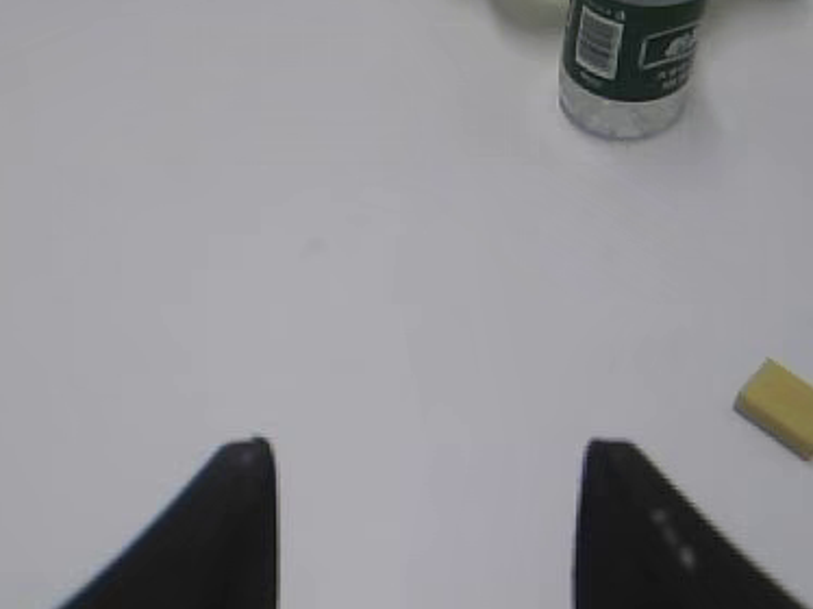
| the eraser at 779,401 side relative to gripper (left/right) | right |
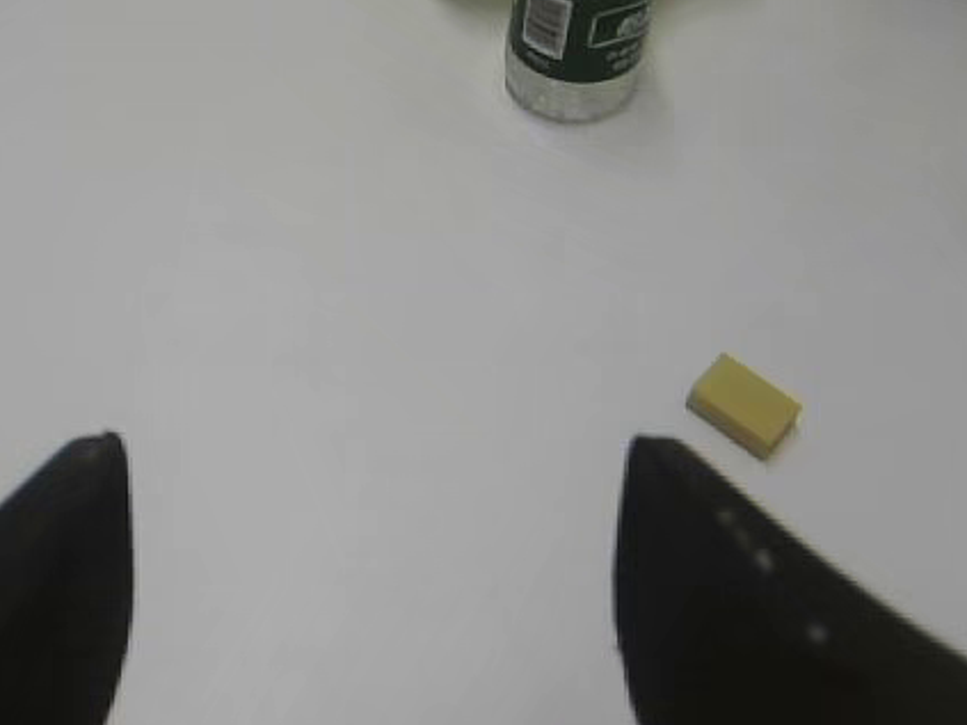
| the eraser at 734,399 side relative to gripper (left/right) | right |
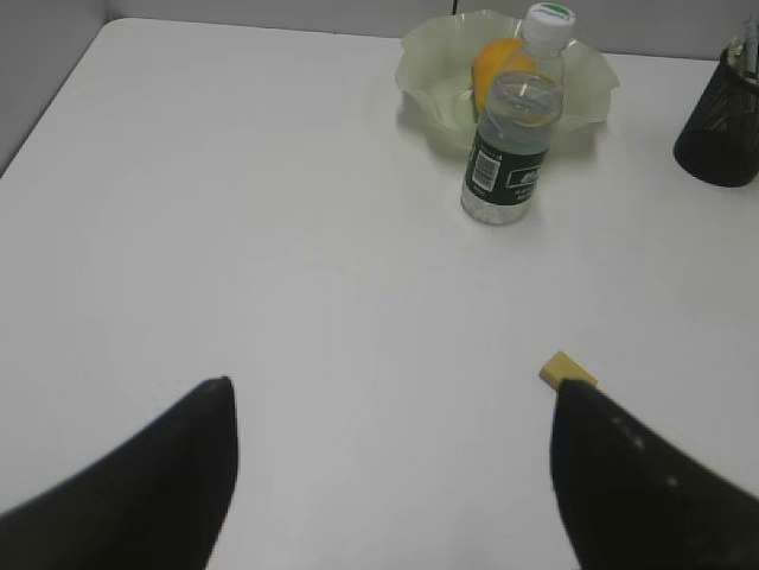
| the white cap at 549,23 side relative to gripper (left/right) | right |
